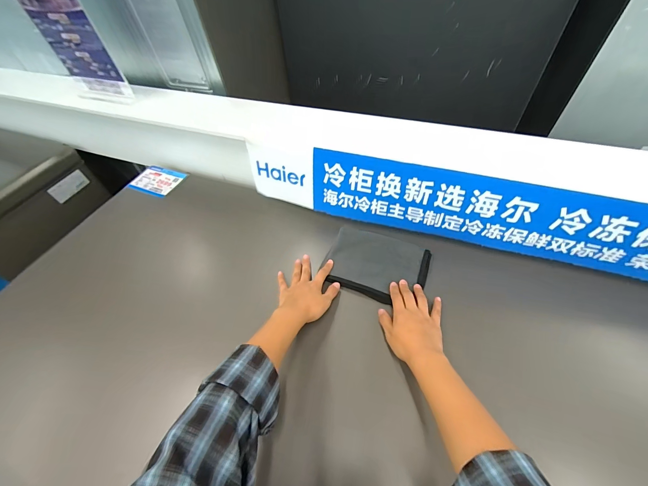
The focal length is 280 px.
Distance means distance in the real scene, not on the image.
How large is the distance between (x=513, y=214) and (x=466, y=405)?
1.130ft

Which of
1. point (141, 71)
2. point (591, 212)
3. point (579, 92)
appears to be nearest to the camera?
point (591, 212)

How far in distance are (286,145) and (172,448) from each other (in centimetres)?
53.7

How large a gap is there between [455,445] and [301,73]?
3.665 ft

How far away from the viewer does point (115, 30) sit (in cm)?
79.4

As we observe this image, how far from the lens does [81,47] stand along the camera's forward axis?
72.1 centimetres

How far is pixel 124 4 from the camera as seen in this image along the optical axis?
2.401ft

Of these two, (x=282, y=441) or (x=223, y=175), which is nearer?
(x=282, y=441)

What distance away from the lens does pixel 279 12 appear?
91.2cm

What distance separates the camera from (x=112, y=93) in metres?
0.814

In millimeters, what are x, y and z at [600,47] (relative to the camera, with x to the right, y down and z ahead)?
(549, -389, 565)

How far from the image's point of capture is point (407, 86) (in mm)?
927

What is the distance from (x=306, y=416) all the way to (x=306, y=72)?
105.3cm

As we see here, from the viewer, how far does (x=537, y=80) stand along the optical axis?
775mm

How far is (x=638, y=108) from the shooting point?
0.603 metres

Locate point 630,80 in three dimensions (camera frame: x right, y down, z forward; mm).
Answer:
(624, -331, 578)

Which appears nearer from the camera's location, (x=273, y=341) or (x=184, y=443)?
(x=184, y=443)

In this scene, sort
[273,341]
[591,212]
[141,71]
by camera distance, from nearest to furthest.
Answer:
[273,341] < [591,212] < [141,71]

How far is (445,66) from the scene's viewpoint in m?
0.852

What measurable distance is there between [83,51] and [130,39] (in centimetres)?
13.7

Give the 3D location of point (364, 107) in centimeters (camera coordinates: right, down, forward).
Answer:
(14.6, -48.6, 102.2)

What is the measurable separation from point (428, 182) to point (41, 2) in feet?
3.226
